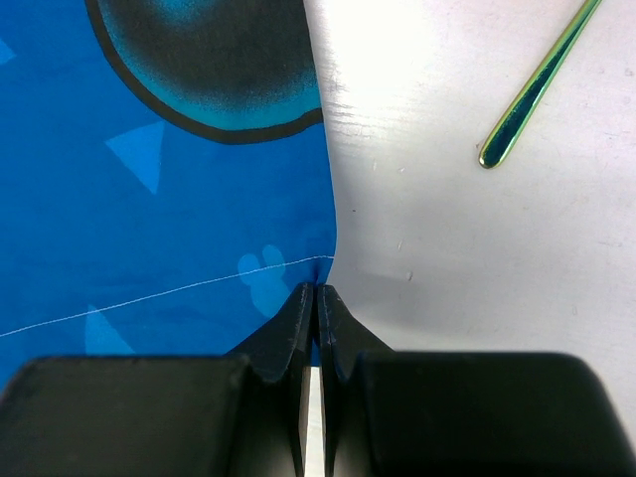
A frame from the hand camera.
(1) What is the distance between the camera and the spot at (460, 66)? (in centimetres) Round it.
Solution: 17 centimetres
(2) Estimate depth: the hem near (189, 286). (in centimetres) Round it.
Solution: 20 centimetres
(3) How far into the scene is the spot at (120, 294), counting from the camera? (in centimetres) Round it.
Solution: 20 centimetres
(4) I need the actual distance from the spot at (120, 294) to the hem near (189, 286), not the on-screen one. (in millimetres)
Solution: 38 millimetres
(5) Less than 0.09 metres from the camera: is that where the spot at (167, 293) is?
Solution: No
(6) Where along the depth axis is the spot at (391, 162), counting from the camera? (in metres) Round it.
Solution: 0.18 metres
